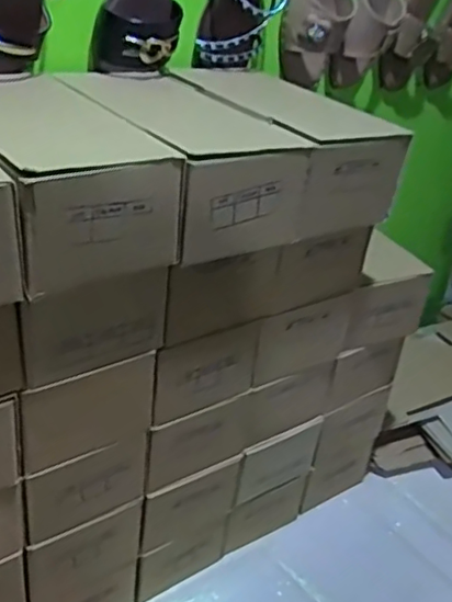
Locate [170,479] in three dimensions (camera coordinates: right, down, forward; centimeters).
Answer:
(-6.3, 20.4, 76.6)

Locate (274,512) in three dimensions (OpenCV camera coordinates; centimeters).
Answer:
(7.2, 31.0, 98.6)

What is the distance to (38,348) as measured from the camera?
1.882 ft

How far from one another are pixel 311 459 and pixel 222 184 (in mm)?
514

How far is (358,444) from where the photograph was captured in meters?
1.02

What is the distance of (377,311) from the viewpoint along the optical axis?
35.46 inches

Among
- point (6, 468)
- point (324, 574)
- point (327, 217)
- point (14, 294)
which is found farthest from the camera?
point (324, 574)

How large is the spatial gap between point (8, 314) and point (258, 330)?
0.996ft

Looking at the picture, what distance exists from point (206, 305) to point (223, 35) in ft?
1.22

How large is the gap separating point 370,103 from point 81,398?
2.538 ft

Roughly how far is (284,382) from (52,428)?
322 mm

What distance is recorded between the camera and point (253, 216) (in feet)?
2.12

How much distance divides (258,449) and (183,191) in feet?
1.36

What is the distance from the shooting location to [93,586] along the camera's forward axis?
77.1cm

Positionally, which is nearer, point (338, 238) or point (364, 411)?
point (338, 238)

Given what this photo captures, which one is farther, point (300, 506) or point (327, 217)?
point (300, 506)

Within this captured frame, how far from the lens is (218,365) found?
0.74 meters

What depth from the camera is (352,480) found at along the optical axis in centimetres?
108.2

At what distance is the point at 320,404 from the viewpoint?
3.015 feet

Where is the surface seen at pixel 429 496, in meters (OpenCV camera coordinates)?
(0.328, 0.315, 1.093)

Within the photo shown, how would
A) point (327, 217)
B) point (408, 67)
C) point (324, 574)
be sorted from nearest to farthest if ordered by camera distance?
point (327, 217), point (324, 574), point (408, 67)

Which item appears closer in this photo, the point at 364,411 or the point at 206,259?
the point at 206,259

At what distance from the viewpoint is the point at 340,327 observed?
0.86 metres
